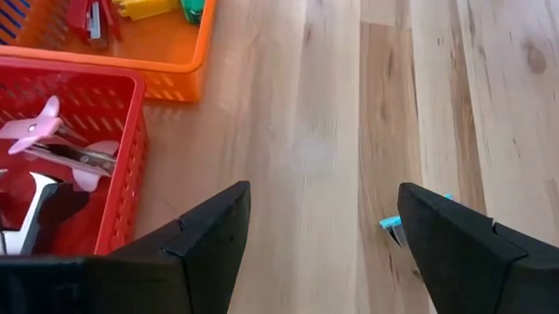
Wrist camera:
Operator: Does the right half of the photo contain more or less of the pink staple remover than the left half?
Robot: less
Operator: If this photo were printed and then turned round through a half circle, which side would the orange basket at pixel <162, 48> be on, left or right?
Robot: right
